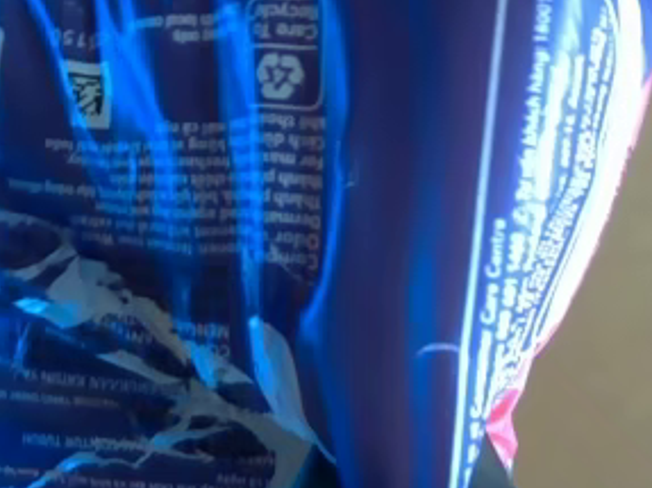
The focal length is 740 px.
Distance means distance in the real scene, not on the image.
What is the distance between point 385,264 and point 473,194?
0.037 feet

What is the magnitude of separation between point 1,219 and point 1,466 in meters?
0.037

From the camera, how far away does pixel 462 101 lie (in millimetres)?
69

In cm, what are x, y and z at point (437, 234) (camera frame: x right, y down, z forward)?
(1.1, -0.1, 7.2)

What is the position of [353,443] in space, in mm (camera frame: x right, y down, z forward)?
(3, 20, 77)

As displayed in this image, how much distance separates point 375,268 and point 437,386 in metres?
0.013

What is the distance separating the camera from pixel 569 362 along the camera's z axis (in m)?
0.407

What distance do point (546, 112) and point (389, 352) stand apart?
1.12 inches

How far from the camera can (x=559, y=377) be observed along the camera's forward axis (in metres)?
0.426

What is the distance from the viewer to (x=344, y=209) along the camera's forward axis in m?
0.077

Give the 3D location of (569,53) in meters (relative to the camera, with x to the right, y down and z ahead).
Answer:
(0.024, -0.019, 0.068)

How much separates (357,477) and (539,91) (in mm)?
43

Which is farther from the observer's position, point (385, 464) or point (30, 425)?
point (30, 425)

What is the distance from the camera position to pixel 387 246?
0.074 m

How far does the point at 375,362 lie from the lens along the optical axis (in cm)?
7.5

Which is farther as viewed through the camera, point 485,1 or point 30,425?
point 30,425

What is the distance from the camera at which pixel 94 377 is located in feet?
0.358

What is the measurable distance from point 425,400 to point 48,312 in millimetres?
60

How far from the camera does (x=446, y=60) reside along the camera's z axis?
0.069 meters

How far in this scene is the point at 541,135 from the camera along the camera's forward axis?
0.230 ft
